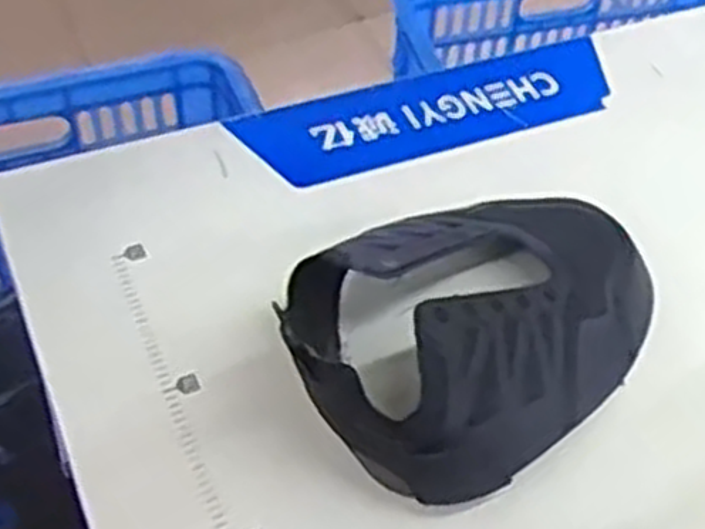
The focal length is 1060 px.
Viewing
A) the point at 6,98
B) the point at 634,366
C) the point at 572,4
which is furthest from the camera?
the point at 572,4

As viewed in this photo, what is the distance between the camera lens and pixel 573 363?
538 millimetres

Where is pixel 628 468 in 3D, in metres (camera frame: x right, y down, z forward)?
(0.139, 0.102, 0.518)

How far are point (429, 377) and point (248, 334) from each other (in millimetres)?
139

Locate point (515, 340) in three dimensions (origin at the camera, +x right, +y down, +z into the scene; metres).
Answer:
(0.082, 0.038, 0.525)

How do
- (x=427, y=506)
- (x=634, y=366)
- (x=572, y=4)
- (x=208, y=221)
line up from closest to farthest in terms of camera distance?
1. (x=427, y=506)
2. (x=634, y=366)
3. (x=208, y=221)
4. (x=572, y=4)

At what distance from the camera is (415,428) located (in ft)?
1.537

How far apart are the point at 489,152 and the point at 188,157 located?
0.631 ft

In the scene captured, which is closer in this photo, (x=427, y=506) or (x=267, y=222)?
(x=427, y=506)

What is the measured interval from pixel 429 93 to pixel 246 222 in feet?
0.549

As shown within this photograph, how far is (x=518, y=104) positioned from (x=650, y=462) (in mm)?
293

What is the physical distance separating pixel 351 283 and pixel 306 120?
0.145 meters

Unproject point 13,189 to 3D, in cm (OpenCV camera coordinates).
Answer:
(-20.4, -4.4, 65.6)

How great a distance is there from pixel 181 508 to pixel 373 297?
0.534 ft

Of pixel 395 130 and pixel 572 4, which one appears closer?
pixel 395 130

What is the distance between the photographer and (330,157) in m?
0.680

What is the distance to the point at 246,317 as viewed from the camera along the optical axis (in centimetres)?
59.6

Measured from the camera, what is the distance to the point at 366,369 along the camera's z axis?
1.857 feet

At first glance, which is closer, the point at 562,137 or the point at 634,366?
the point at 634,366

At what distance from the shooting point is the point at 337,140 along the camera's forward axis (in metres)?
0.689

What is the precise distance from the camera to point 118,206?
0.634 m

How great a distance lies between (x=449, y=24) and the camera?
1164 mm

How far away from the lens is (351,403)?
469mm
